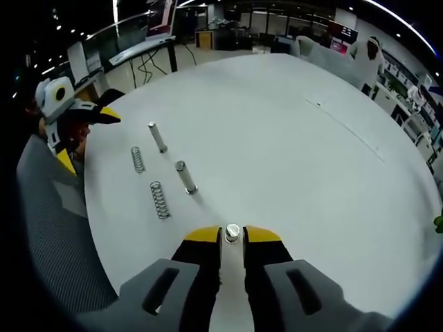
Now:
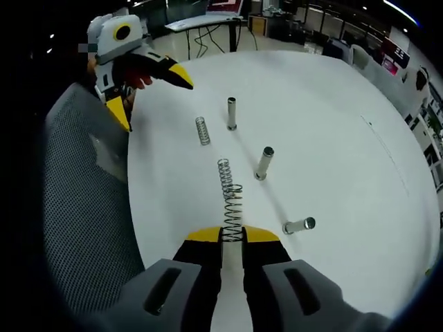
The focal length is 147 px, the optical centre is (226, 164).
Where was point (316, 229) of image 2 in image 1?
hidden
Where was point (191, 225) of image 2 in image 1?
[138, 248]
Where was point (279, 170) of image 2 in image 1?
[212, 180]
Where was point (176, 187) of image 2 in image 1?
[122, 215]
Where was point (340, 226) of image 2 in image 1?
[299, 222]
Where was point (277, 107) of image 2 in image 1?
[209, 118]
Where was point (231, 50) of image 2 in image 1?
[172, 70]
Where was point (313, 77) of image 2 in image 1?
[252, 78]
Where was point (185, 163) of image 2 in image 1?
[127, 192]
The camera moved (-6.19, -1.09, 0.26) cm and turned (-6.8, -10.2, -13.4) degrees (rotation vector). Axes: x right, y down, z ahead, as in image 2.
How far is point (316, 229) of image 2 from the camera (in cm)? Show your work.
Match in image 1: hidden, so can't triangulate
Estimated depth ~ 15.4 cm
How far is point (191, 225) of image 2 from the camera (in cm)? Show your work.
Match in image 1: (138, 248)
Lens distortion: too large to triangulate
Estimated depth ~ 16.7 cm
